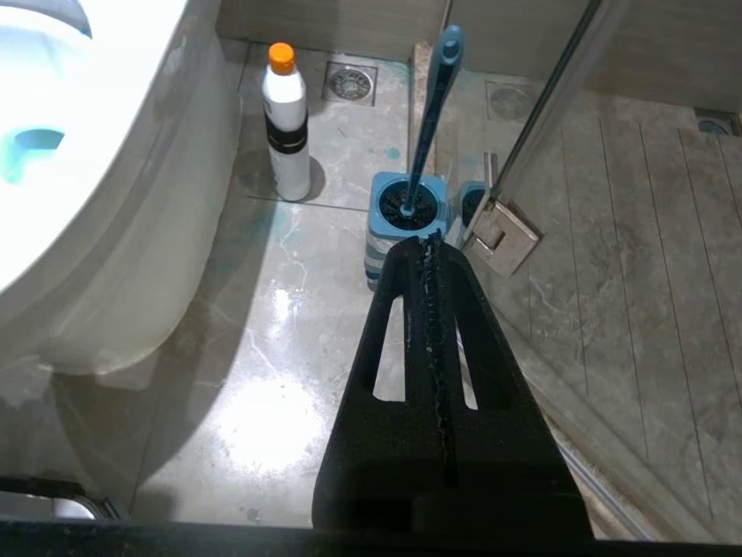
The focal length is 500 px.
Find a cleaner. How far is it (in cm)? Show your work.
Location: (287, 124)
Endpoints: (265, 123), (308, 120)
Size in the image = sqrt((308 - 265)^2 + (123 - 120)^2) = 43 px
Actual size: about 5.9 cm
Depth = focal length * actual size / size in the image = 500 * 5.9 / 43 = 68.6 cm
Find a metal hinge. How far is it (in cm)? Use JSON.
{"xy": [504, 237], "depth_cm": 49.6}
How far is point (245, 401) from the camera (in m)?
0.704
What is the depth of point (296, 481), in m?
0.668
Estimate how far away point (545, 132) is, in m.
0.379
